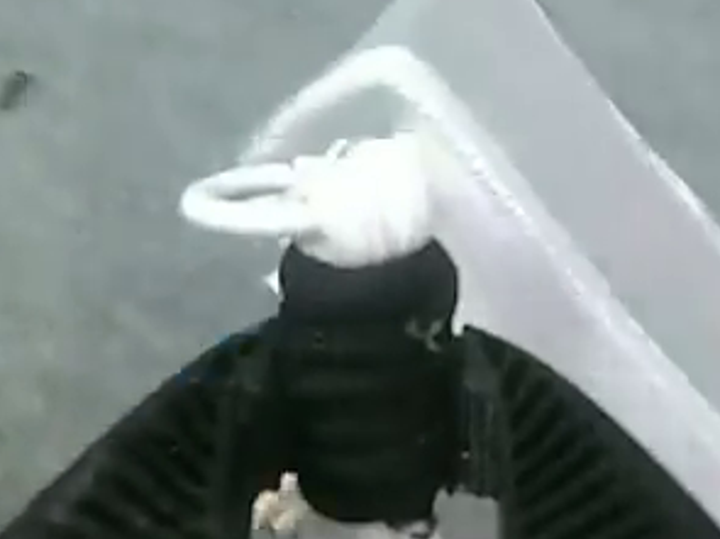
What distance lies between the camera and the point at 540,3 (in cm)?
35.0

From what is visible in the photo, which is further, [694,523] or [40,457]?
[40,457]

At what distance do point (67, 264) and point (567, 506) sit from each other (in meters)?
0.245

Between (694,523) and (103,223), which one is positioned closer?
(694,523)

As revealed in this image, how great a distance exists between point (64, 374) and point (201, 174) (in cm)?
6.8

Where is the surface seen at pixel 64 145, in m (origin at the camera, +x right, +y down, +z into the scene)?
(-0.085, -0.036, 0.327)

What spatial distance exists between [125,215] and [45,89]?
4.4cm

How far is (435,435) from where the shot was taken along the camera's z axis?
0.130m

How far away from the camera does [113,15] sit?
33.3 cm

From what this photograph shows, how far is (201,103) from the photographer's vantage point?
33.3 centimetres

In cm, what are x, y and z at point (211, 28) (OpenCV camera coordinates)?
(-4.5, -7.3, 33.6)

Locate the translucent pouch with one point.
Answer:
(613,254)

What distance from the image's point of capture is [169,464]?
10.7cm

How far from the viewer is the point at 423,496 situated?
0.433ft

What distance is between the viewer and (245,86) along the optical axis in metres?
0.336

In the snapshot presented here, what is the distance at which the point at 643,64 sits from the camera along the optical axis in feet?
1.156

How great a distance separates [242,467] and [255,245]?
0.221 metres
